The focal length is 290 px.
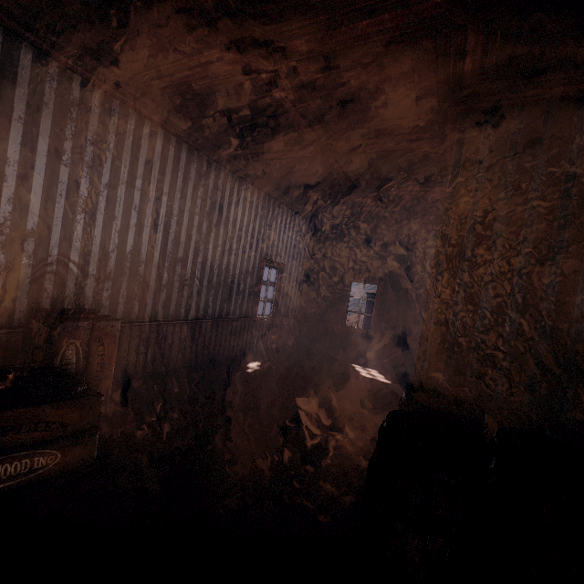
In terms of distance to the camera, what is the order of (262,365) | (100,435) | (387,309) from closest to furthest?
1. (100,435)
2. (262,365)
3. (387,309)

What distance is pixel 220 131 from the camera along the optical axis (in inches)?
179

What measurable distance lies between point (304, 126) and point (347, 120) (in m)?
0.61

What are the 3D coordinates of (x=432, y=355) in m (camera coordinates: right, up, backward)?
(1.41, -0.64, -2.94)

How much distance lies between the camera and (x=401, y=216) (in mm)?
7535

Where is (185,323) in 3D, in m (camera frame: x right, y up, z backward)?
(-1.90, -0.56, -5.21)

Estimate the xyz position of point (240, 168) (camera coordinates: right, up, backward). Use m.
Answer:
(-1.02, 2.44, -5.77)

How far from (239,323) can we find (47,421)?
4.45 metres

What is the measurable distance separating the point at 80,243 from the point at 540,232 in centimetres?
491

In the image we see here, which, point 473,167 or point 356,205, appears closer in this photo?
point 473,167

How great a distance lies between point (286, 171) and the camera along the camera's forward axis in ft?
18.7

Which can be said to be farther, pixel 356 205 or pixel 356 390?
pixel 356 205

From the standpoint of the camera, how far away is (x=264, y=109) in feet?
12.4

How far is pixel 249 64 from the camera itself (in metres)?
3.00

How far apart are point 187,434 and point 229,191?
436cm

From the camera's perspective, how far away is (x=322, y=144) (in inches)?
174

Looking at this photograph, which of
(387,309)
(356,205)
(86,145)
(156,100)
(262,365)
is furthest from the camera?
(387,309)

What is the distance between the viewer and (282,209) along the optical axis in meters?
7.50

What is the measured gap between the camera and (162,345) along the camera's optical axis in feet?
15.9

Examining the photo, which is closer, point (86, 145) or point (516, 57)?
point (516, 57)

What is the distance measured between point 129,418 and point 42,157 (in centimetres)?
301

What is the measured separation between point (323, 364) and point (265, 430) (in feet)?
12.1

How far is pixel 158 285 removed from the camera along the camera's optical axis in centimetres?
464
